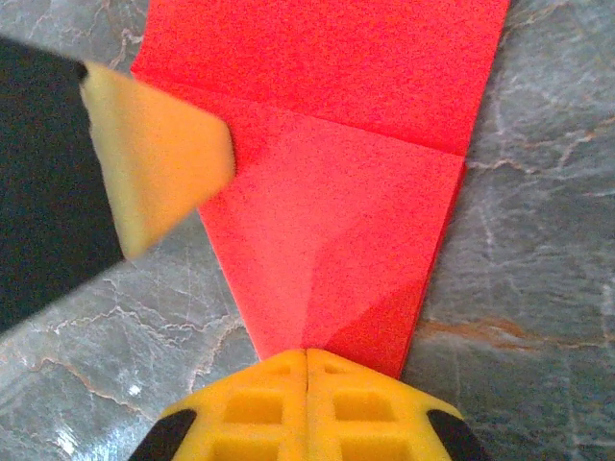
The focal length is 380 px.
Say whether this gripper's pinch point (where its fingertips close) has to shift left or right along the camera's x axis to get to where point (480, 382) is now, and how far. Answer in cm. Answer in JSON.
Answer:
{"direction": "right", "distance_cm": 3.3}

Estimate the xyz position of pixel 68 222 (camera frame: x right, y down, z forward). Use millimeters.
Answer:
(-42, -1, 64)

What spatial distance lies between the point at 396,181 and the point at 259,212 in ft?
0.118

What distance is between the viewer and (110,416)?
0.473ft

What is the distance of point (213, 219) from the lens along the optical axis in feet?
0.338

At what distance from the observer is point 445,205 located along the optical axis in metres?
0.072

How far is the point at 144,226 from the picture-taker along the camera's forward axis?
0.072 m

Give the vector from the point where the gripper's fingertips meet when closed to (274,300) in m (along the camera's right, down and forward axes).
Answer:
(-0.010, -0.017, 0.002)

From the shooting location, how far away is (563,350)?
6.6 cm

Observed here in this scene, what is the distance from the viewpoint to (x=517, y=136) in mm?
66

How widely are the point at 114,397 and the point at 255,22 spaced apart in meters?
0.139

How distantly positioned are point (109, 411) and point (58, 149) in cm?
12.4

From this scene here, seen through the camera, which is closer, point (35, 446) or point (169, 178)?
point (169, 178)

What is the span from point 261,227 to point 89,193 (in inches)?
1.58

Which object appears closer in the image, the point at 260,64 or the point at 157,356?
the point at 260,64

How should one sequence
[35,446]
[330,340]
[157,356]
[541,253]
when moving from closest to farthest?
[541,253] < [330,340] < [157,356] < [35,446]

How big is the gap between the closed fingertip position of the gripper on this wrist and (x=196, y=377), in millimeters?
44

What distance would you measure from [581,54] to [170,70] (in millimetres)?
98

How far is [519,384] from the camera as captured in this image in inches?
2.75

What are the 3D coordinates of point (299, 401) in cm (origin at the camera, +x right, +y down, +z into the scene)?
(-0.2, 3.1, 6.6)

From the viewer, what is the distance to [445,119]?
0.070m

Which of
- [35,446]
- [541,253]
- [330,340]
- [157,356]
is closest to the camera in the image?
[541,253]

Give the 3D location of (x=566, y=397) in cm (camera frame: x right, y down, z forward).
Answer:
(4.5, 3.0, 6.6)

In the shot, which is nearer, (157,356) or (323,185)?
(323,185)

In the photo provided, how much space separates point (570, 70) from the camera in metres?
0.061

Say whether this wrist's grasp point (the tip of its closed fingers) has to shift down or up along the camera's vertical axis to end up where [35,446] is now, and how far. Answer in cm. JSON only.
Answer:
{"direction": "down", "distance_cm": 7.1}

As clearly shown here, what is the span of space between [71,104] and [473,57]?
0.229 ft
